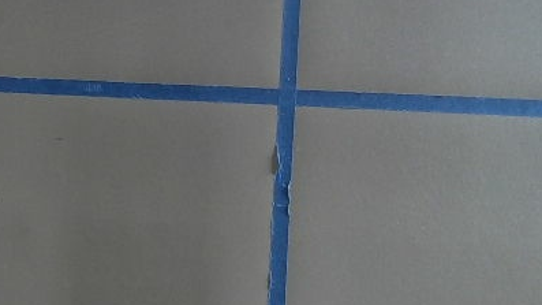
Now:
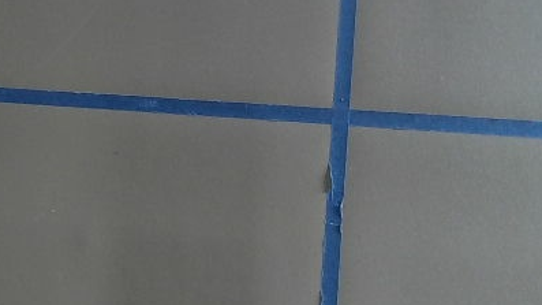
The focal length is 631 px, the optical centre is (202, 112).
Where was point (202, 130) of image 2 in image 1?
[148, 114]
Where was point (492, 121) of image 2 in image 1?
[437, 98]
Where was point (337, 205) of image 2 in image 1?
[285, 187]
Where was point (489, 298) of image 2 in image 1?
[436, 276]
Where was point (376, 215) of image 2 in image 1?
[323, 195]
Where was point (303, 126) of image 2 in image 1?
[250, 107]
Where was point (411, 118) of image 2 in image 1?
[357, 97]
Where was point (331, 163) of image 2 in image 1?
[278, 144]
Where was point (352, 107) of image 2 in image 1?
[299, 87]
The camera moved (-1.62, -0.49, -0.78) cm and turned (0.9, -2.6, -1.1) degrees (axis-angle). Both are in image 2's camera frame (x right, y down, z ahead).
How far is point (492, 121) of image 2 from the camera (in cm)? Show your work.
Same point in image 1: (437, 98)
Lens distortion: small
With the camera's turn undone = (437, 98) rotated by (-0.9, 2.6, 1.1) degrees = (470, 113)
Disparity in x = 470 - 492 = -22 px
Pixels from centre = 470 - 202 = 268 px
Depth = (focal length * move right - pixels from centre * move ahead) / disparity = (631 * (-1.62) - 268 * (-0.78)) / (-22) = (-1022.22 - (-209.04)) / (-22) = -813.18 / (-22) = 37.0 cm
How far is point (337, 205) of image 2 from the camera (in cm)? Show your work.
Same point in image 1: (285, 187)
Lens distortion: small
With the camera's turn undone = (285, 187) rotated by (-0.9, 2.6, 1.1) degrees = (313, 200)
Disparity in x = 313 - 337 = -24 px
Pixels from centre = 313 - 202 = 111 px
Depth = (focal length * move right - pixels from centre * move ahead) / disparity = (631 * (-1.62) - 111 * (-0.78)) / (-24) = (-1022.22 - (-86.58)) / (-24) = -935.64 / (-24) = 39.0 cm
